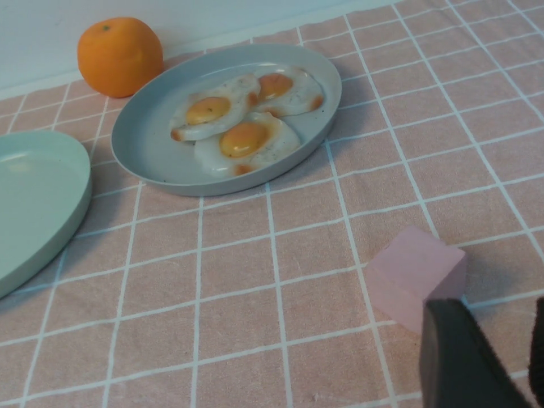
Query: From where this photo was taken, how far away is the point at (x=21, y=171)?
Result: 0.442 m.
Query: I want to know how far the point at (x=429, y=37) is from the camera.
Result: 0.453 m.
Query: Of the two, the point at (x=298, y=29) and the point at (x=495, y=98), which one is farther back?
Result: The point at (x=298, y=29).
Query: Depth of the point at (x=82, y=375) from the viewer?
Result: 0.285 m.
Query: Please tell me the depth of the point at (x=128, y=274) as seen from the camera.
Result: 0.332 m.
Query: From the camera, how far is the point at (x=467, y=322)?
Result: 0.095 m.
